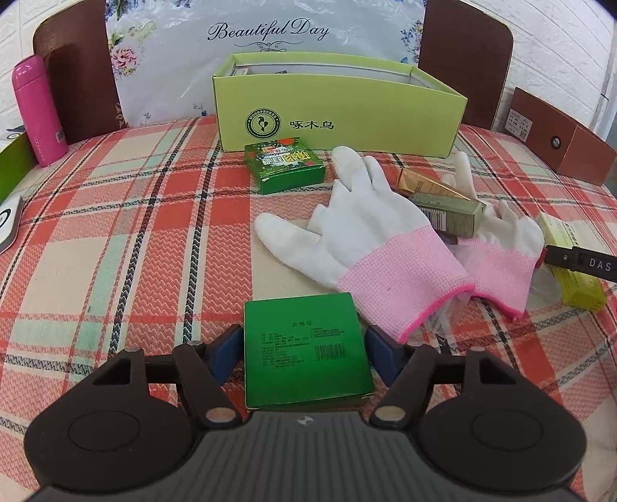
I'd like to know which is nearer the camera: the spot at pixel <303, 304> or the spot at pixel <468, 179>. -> the spot at pixel <303, 304>
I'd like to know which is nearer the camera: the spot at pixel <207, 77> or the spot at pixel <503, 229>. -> the spot at pixel <503, 229>
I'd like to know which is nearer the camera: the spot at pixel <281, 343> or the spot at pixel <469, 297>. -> the spot at pixel <281, 343>
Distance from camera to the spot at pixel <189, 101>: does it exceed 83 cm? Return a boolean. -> false
